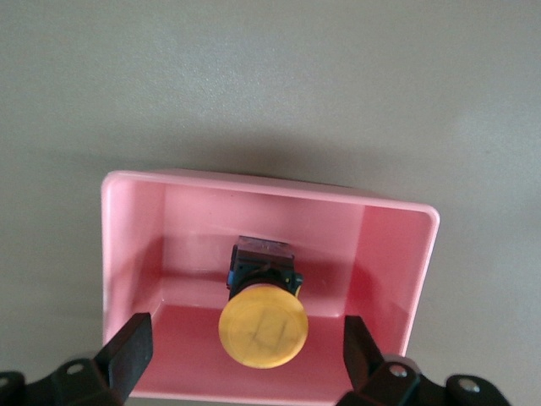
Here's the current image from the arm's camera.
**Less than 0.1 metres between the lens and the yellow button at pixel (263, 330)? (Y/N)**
N.

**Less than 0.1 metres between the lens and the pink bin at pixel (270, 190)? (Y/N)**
N.

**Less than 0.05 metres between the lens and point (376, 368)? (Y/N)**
N.

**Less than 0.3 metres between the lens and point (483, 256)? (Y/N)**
Y.

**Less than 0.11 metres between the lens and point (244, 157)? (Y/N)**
N.

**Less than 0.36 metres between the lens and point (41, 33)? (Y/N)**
Y.

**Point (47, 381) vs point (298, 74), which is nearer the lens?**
Point (47, 381).

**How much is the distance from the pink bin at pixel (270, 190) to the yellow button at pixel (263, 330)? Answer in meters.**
Around 0.059 metres.

